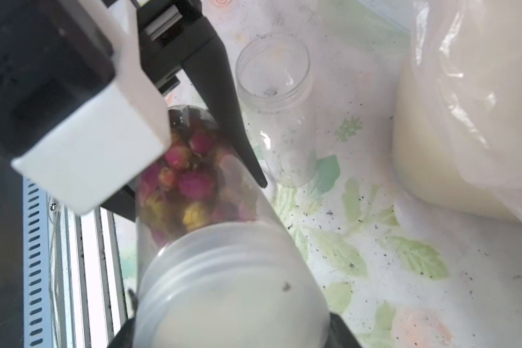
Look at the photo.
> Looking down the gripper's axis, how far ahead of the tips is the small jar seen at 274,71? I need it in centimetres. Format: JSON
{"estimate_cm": 14.7}
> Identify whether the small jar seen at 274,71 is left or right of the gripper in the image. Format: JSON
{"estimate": "right"}
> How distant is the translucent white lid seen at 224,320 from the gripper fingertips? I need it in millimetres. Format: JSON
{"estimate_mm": 20}
